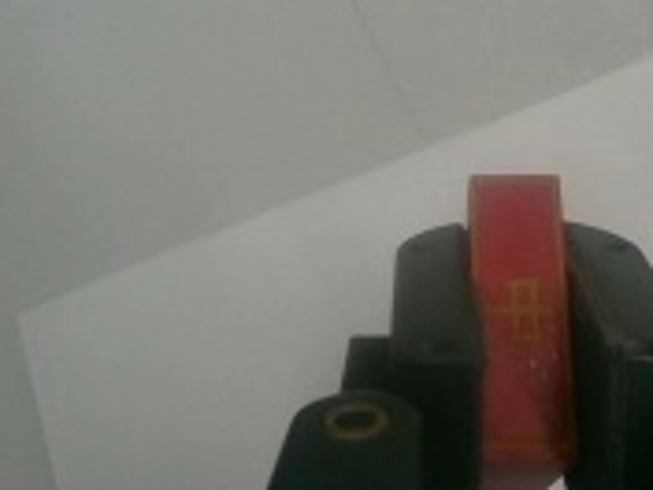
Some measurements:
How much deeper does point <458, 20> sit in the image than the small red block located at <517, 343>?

9.9 cm.

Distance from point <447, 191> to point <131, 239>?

6.7 cm.

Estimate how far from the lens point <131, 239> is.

17.7 cm.

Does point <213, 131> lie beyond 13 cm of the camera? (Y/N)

Y.

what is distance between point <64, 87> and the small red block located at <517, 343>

14.5 cm.

